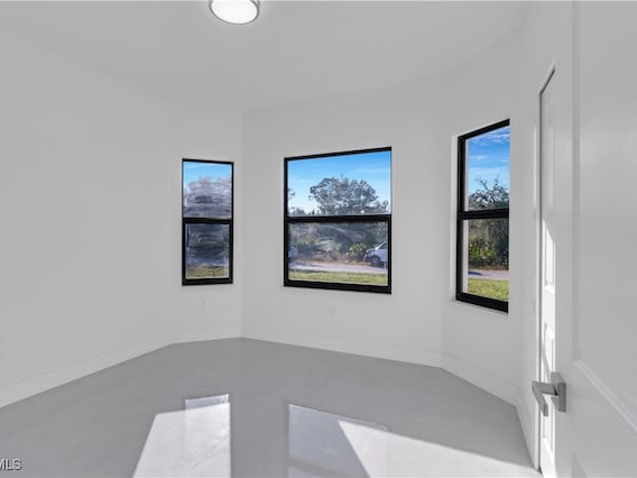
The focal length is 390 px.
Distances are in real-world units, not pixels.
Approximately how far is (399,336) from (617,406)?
3.51m

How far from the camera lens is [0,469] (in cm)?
206

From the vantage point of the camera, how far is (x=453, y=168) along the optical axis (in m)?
3.68

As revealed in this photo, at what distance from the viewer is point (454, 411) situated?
9.38 ft

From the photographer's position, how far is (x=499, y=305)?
3197 mm

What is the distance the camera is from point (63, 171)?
3.28m

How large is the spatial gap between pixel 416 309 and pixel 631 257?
348 centimetres

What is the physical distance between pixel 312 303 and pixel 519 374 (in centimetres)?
225

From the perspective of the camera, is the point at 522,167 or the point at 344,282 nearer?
the point at 522,167

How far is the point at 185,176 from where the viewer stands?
182 inches

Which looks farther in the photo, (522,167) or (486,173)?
(486,173)

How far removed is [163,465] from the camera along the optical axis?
213cm

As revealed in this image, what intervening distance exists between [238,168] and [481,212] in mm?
2878

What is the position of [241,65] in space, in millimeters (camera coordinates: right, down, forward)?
(-717, -1611, 3557)

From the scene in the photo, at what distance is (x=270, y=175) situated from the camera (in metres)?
4.69

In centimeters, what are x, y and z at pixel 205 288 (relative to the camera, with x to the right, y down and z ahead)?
(-139, 61, 468)

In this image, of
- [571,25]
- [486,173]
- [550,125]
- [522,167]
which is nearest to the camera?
[571,25]

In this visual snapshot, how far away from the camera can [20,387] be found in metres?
2.92

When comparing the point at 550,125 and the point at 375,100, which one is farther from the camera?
the point at 375,100

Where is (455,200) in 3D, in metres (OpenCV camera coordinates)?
(1.29, -0.37, 3.69)

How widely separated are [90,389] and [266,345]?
6.20 ft

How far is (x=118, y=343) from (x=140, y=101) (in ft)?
8.36

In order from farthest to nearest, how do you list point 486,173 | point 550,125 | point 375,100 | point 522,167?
point 375,100, point 486,173, point 522,167, point 550,125
